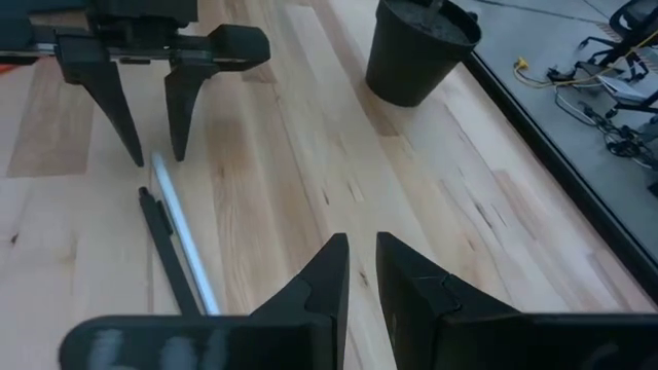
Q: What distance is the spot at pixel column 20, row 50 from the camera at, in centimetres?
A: It's 19.6 centimetres away.
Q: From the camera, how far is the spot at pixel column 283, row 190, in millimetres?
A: About 288 millimetres.
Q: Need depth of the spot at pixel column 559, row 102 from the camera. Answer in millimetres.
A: The camera is 2495 millimetres from the spot at pixel column 559, row 102.
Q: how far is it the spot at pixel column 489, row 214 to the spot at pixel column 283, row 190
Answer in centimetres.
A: 21.3 centimetres or so.
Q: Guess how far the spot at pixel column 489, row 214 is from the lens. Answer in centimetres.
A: About 34.3 centimetres.
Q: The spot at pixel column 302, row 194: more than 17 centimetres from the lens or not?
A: yes
